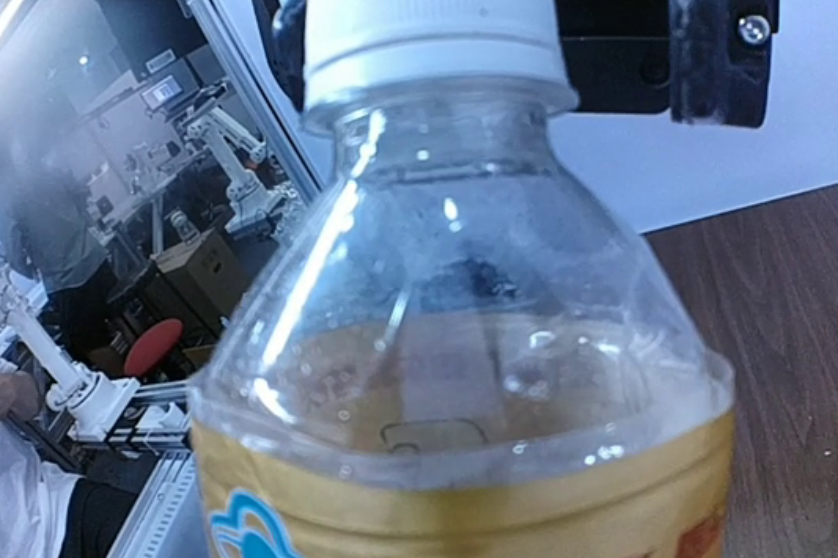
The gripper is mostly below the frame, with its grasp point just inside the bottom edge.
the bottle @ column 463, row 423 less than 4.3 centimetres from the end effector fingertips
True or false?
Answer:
false
